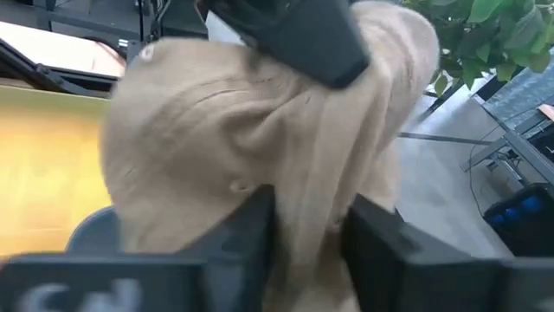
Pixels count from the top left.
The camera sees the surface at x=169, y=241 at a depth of 3.7 inches.
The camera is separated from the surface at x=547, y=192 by 88.5 inches.
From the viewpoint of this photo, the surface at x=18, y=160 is 13.4 inches away.
